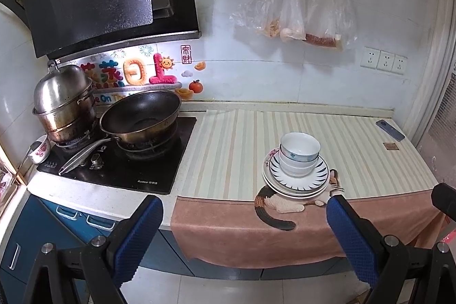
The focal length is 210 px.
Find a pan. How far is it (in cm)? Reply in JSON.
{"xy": [140, 117], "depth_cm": 72.4}
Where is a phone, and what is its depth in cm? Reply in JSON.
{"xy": [381, 123], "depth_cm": 83.6}
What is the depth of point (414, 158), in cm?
64.8
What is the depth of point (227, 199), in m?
0.545
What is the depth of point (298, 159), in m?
0.511
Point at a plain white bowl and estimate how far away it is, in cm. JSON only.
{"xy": [302, 148], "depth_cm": 54.1}
